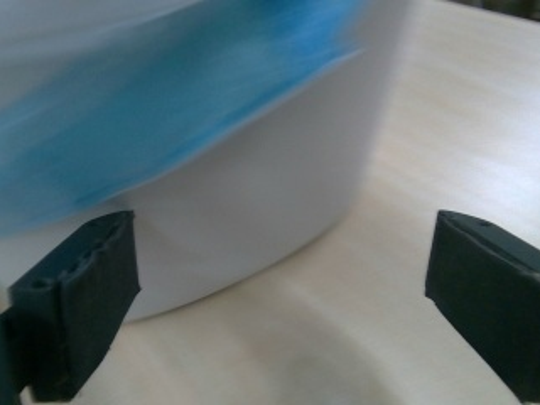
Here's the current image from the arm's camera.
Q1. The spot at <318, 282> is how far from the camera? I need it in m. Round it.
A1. about 0.16 m

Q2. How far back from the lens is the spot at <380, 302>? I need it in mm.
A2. about 156 mm

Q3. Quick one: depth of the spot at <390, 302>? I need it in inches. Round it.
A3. about 6 in

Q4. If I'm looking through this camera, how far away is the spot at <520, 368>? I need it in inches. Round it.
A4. about 3 in

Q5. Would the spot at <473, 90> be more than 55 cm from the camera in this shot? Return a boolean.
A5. false

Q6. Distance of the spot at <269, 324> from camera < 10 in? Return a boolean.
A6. true

